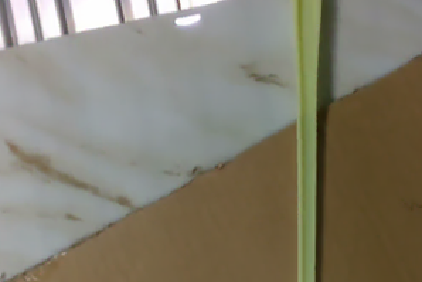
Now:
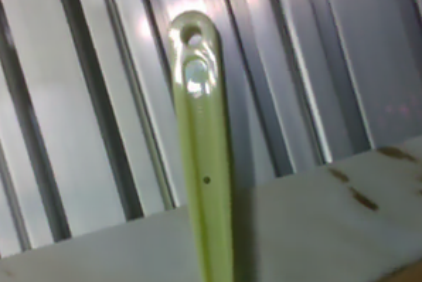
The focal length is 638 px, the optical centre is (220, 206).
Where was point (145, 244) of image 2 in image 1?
[250, 14]
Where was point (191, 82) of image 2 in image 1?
out of view
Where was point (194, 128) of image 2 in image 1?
out of view
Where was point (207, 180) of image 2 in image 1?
out of view
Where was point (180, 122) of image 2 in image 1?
out of view
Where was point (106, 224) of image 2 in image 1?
out of view
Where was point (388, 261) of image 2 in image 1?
out of view
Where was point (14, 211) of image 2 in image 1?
out of view
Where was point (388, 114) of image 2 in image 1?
out of view
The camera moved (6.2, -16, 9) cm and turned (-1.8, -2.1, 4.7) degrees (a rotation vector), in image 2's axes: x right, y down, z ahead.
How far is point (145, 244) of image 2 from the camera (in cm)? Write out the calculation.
In image 1: (250, 14)
Lens distortion: small
With the camera's turn undone = (250, 14) rotated by (1.8, 2.1, -4.7) degrees = (257, -11)
Parallax in y = -11 - 244 = -255 px
Pixels from centre = -11 - 206 = -217 px
Depth = (focal length × move down - pixels from centre × move ahead) / parallax = (638 × (-16) - (-217) × 9) / (-255) = (-10208 - (-1953)) / (-255) = -8255 / (-255) = 32.4 cm
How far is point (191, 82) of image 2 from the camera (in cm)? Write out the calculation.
In image 1: out of view, so can't triangulate
Depth by eye ≈ 32.1 cm
